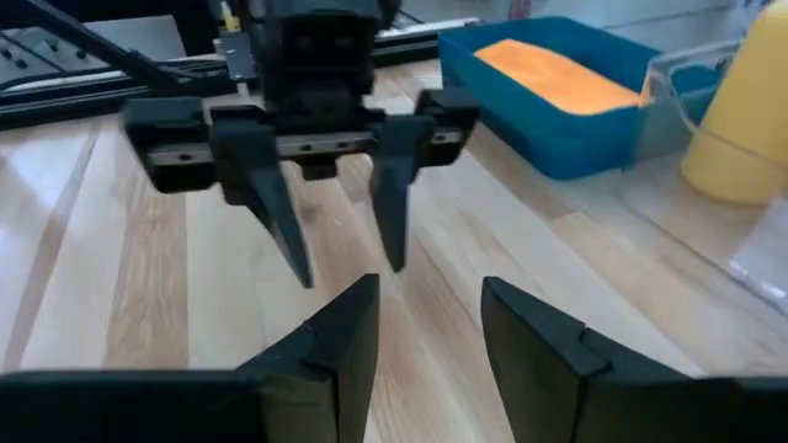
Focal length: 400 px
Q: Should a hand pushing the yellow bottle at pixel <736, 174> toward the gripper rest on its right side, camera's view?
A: Yes
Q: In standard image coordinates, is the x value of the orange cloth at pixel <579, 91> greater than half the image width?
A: Yes
